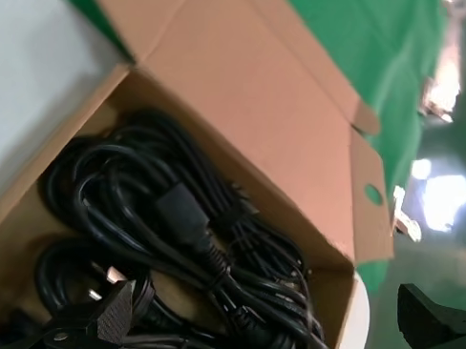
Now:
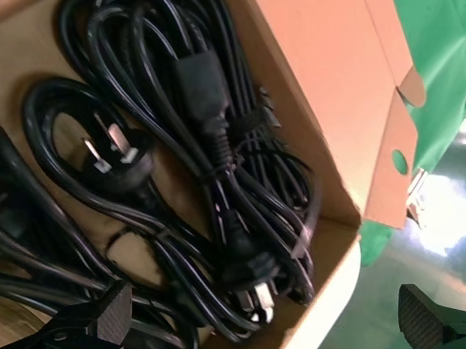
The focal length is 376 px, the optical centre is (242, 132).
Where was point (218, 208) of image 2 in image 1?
[226, 308]
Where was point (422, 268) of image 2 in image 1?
[435, 253]
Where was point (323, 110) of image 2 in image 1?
[291, 184]
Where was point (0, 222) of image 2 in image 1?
out of view
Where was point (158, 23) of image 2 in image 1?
[131, 169]
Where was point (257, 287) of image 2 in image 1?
out of view
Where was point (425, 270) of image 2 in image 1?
[438, 254]
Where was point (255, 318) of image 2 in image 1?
out of view
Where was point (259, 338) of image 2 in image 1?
out of view
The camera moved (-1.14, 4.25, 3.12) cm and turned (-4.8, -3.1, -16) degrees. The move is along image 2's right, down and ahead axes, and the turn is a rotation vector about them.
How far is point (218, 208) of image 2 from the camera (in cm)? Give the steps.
Same point in image 1: (226, 308)
Lens distortion: small
With the camera's turn undone = (226, 308) rotated by (4.8, 3.1, 16) degrees = (204, 263)
Shift in y = 263 - 208 = 55 px
Pixels from centre = 263 - 132 = 131 px
Depth = (focal length * move down - pixels from centre * move ahead) / shift = (376 * 4.25 - 131 * 3.12) / 55 = (1598 - 408.72) / 55 = 1189.28 / 55 = 21.6 cm
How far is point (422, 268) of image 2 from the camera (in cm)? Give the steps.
Same point in image 1: (435, 253)
Lens distortion: small
With the camera's turn undone = (435, 253) rotated by (4.8, 3.1, 16) degrees = (418, 273)
Shift in y = 273 - 268 = 5 px, too small to triangulate
Estimated depth ~ 217.9 cm
